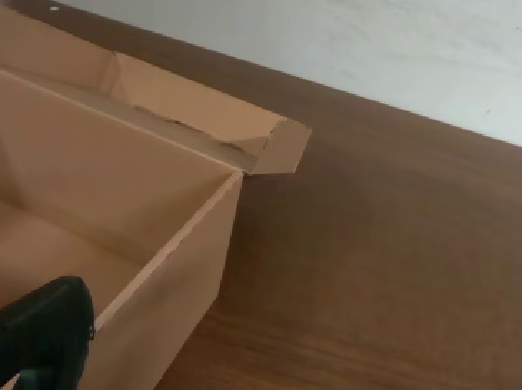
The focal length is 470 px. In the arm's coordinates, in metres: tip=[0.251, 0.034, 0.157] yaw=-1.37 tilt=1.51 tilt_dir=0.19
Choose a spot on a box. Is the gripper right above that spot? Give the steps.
Box: at (59, 159)
Spot straight below the gripper: below the image
Error right in the image ≈ -0.139 m
Error up in the image ≈ 0.173 m
Image right, in the arm's axes = (cos(yaw), sin(yaw)) = (cos(-1.37), sin(-1.37)) = (0.199, -0.980)
Image up, in the arm's axes = (-sin(yaw), cos(yaw)) = (0.980, 0.199)
Move = error right · image right + error up · image up = -0.139 · (0.199, -0.980) + 0.173 · (0.980, 0.199) = (0.142, 0.171) m
Goal = tip + move = (0.251, 0.034) + (0.142, 0.171) = (0.393, 0.205) m
Length of the move = √(0.142² + 0.171²) = 0.222 m
Lined up (within 0.02 m)? 0.222 ≥ 0.02, so no
